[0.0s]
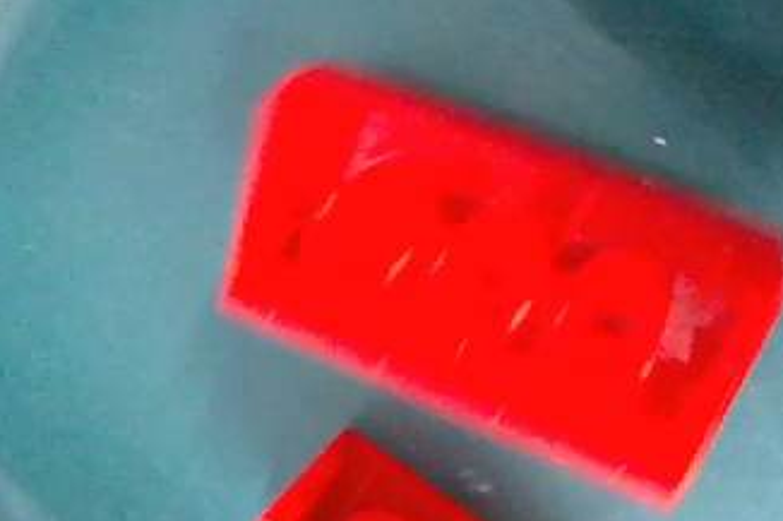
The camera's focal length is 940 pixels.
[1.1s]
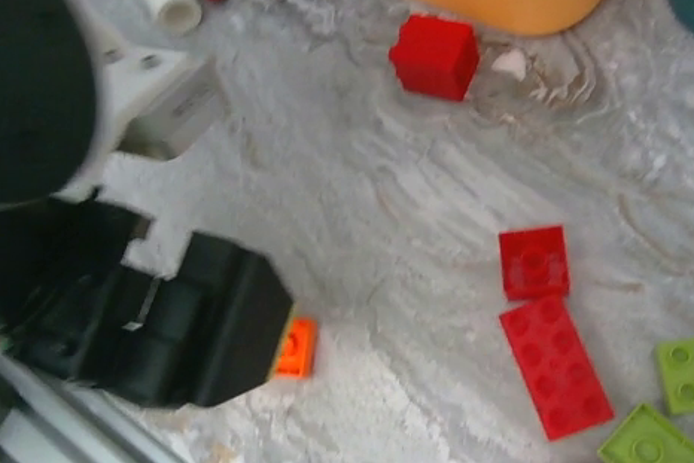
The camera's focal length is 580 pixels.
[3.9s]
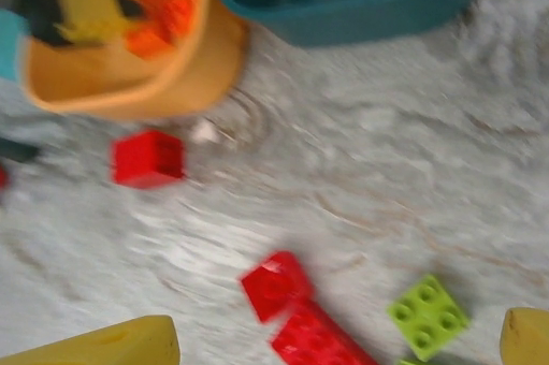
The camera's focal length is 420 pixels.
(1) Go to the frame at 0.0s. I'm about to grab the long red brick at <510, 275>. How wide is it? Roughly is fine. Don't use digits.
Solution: three centimetres
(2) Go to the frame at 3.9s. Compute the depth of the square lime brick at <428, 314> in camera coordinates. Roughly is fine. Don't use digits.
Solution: twenty-one centimetres
